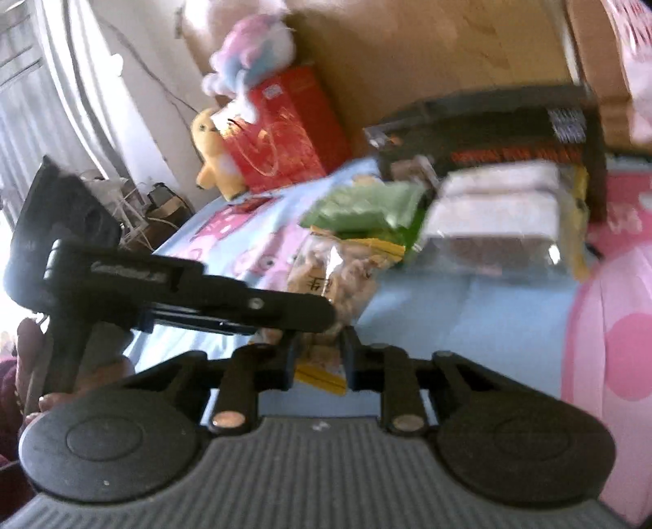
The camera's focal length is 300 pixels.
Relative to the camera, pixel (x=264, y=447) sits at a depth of two inches.
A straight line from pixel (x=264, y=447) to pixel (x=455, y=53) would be nineteen inches long.
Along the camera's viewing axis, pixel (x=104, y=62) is twenty-three inches out.
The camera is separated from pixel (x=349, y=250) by seven inches.
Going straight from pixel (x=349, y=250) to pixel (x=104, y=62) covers thirty-nine inches.
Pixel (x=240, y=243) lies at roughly sixteen inches from the camera.
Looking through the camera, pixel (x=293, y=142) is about nineteen inches away.
